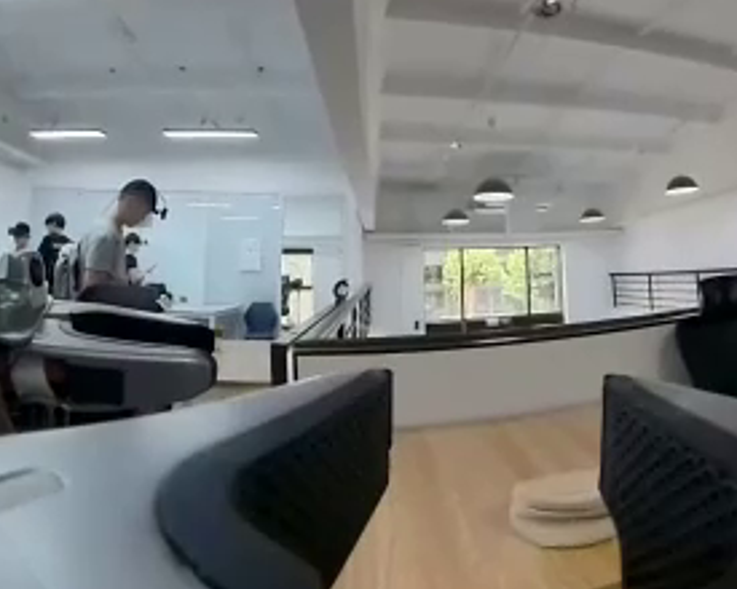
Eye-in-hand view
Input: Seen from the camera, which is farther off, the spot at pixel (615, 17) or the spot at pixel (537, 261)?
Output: the spot at pixel (537, 261)
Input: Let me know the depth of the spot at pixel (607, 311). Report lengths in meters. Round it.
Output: roughly 5.7 m
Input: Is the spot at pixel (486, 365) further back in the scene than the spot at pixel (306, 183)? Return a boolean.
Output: false
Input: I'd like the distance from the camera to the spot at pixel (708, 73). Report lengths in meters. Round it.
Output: roughly 3.5 m
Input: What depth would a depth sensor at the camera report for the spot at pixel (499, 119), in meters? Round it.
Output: roughly 5.4 m
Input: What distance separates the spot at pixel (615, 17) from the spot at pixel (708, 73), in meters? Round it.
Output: roughly 2.1 m
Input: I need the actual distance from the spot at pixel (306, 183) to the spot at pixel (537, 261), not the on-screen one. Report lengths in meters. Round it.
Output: roughly 3.6 m
